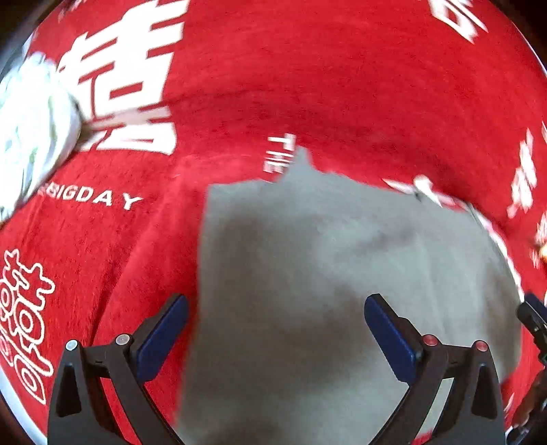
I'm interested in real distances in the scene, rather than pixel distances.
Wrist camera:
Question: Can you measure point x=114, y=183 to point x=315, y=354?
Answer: 12.2 in

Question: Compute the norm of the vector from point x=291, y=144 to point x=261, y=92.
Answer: 3.7 in

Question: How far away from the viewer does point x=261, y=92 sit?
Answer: 8.7 in

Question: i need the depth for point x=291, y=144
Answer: 11.5 in

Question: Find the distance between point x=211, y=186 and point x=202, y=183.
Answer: 2.2 in

